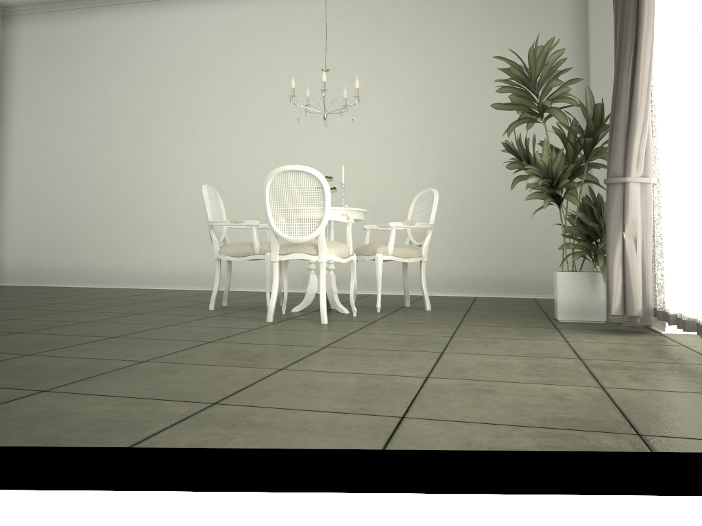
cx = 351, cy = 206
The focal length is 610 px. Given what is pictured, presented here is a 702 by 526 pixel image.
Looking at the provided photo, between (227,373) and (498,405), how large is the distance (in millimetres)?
1038

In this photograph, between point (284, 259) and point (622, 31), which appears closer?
point (622, 31)

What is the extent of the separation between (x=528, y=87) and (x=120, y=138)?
581 cm

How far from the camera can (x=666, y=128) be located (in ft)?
11.1

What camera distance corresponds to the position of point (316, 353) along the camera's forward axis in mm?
2815

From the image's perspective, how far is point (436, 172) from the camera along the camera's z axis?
7138mm

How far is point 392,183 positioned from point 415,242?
193cm

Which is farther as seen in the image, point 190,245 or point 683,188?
point 190,245

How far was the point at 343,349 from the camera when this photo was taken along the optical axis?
2943 mm

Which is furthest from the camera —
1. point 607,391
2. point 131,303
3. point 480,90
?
point 480,90

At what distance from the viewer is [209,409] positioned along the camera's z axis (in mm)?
1791

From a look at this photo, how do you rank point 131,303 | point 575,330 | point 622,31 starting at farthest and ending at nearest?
point 131,303 → point 575,330 → point 622,31

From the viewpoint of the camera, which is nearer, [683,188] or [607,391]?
[607,391]

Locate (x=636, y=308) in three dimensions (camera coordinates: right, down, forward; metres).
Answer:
(1.67, 0.60, 3.55)

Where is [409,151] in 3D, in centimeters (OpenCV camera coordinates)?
(70, -66, 724)

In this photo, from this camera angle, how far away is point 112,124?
8256 millimetres

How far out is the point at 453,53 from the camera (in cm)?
720

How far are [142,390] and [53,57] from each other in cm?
793

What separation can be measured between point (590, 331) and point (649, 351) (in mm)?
774

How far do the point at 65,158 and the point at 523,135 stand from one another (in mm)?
6114

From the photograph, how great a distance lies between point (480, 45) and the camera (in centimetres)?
714

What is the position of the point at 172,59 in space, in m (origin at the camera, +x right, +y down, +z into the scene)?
(-2.39, -1.97, 8.12)

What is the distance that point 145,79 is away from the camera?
8187mm
